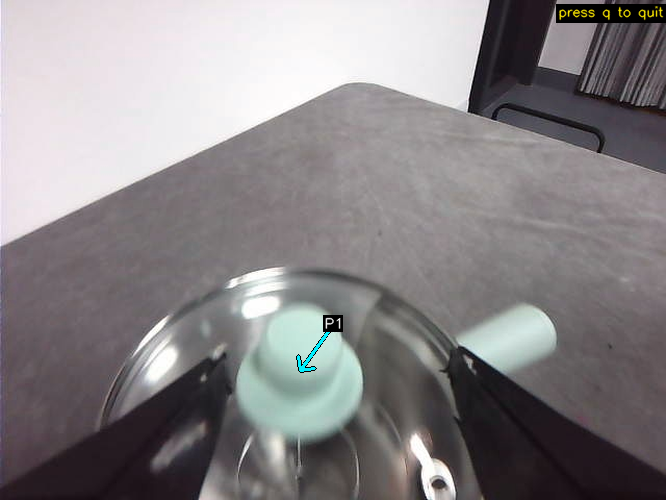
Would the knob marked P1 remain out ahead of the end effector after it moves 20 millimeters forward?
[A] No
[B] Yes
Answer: B
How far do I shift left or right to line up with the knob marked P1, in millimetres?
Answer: left 16 millimeters
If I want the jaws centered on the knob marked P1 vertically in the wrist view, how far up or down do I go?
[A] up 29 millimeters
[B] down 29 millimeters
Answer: B
